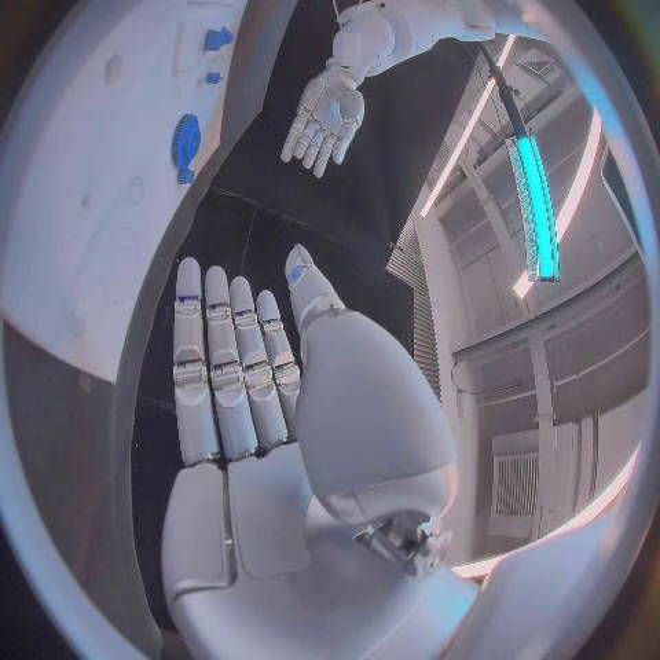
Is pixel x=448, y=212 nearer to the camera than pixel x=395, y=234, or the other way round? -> Pixel x=395, y=234.
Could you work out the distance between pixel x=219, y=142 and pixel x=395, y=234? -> 120.0 cm.
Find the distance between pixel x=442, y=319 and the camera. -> 167.5 cm.
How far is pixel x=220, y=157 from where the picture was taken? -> 33.2 cm.
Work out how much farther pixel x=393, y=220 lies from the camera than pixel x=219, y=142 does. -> 84.6 cm.
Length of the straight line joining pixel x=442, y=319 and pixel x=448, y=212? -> 183.3 cm.
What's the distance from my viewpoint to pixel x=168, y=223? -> 20.3 cm.
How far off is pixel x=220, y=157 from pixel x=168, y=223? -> 24.1 cm.
